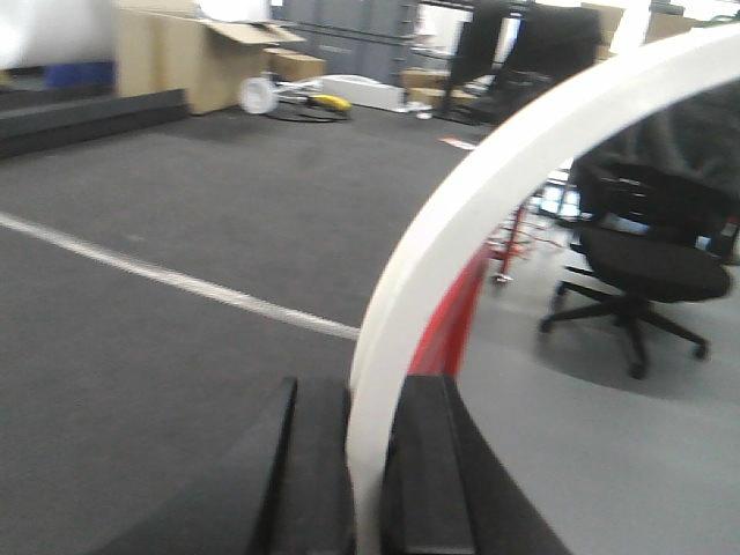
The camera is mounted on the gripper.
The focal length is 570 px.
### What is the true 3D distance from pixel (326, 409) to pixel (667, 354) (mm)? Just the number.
2545

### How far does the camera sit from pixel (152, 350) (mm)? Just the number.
634

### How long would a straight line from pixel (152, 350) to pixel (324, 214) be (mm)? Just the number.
500

